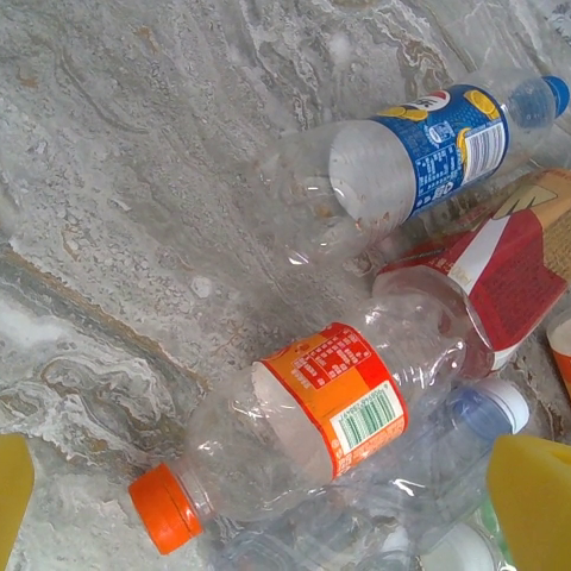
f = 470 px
**Question:** Which of the blue-labelled bottle near x=339, y=183 or the white ribbed cap near x=499, y=389 would come nearer the other if slid leftward in the camera's view?
**Answer:** the white ribbed cap

**Question:** For a vector drawn from the white ribbed cap near x=499, y=389 to the blue-labelled bottle near x=339, y=183 in image coordinates, does its horizontal component point right or left?
**Answer:** left

**Question:** If a gradient fades the image to black at its bottom edge, which of the blue-labelled bottle near x=339, y=183 or the white ribbed cap near x=499, y=389 would be dimmed more?
**Answer:** the white ribbed cap

